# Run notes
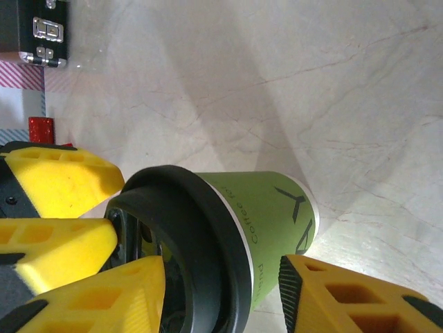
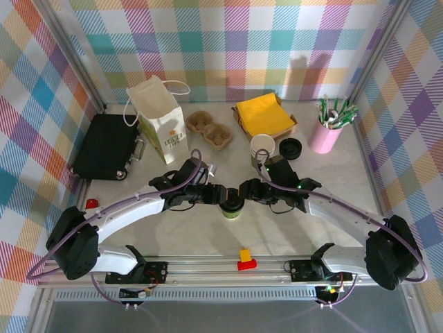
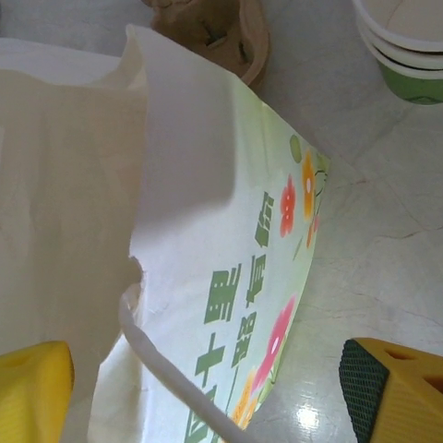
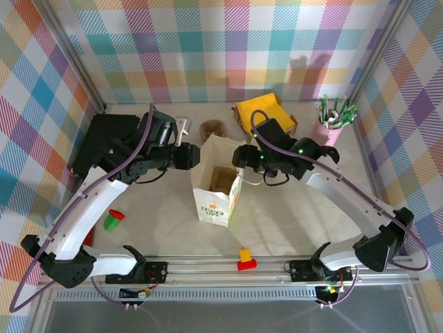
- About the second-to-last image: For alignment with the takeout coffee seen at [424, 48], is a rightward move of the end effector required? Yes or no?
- Yes
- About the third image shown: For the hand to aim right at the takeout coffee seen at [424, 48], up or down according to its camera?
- Up
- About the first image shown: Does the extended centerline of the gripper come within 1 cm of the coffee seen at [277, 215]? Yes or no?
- No
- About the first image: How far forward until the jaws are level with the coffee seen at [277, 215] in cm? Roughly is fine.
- 4 cm
